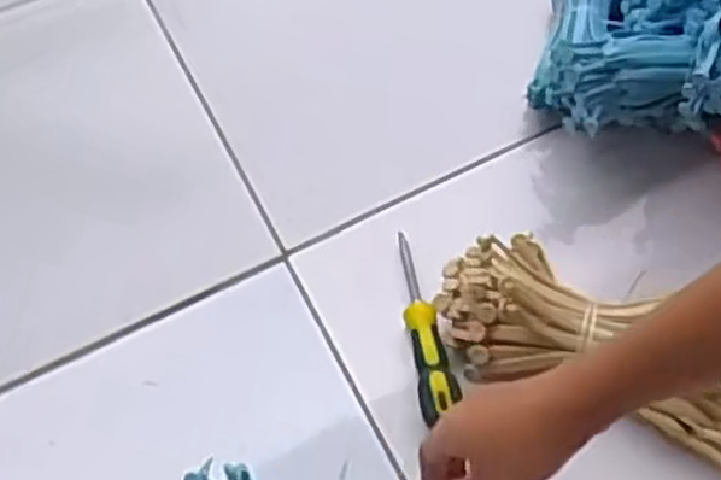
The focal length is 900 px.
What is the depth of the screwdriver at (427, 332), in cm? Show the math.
Edges: (401, 232), (436, 423)
True size across the view: about 14.1 cm
Apparent size = sqrt((436 - 401)^2 + (423 - 232)^2) = 194 px
Distance from the camera = focal length * true size / apparent size = 900 * 14.1 / 194 = 65.4 cm
